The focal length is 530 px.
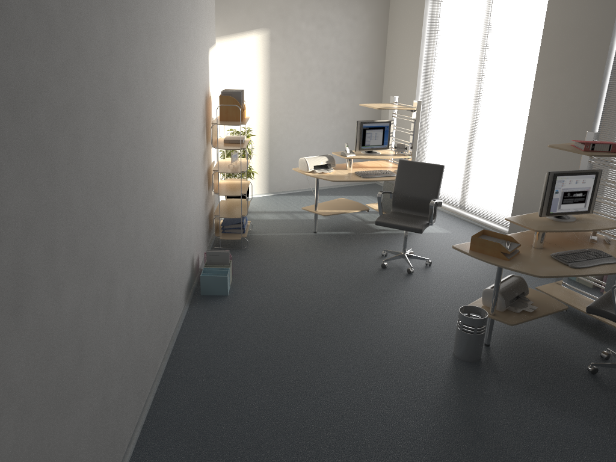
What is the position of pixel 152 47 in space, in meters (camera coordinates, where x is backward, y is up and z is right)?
(-3.37, 1.16, -0.98)

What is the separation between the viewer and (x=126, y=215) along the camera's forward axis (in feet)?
9.54

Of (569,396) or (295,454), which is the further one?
(569,396)

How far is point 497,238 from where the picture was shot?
419 centimetres

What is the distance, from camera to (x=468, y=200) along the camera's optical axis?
7172 millimetres

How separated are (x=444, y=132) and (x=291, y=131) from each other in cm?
218

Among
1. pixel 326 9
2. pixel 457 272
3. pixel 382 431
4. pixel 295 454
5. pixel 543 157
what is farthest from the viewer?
pixel 326 9

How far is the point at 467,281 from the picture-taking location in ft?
17.5

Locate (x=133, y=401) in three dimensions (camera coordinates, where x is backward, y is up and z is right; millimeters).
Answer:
(-3127, -1000, -1021)

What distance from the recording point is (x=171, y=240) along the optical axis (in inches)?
159

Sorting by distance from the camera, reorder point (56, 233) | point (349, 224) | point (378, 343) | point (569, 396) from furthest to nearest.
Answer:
point (349, 224)
point (378, 343)
point (569, 396)
point (56, 233)

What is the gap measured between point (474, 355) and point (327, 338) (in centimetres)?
112

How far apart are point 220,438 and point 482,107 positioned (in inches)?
214

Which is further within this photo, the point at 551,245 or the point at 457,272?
the point at 457,272

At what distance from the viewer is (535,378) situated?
3.82 m

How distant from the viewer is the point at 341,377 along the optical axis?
3.75 meters

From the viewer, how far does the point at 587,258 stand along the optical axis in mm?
3978

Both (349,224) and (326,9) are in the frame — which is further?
(326,9)

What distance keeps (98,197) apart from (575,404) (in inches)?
127

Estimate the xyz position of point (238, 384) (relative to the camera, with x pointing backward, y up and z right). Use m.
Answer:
(-3.64, -1.05, -0.47)

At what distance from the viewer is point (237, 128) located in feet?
24.3

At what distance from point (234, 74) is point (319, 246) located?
2747mm

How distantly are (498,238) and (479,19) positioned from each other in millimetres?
3796
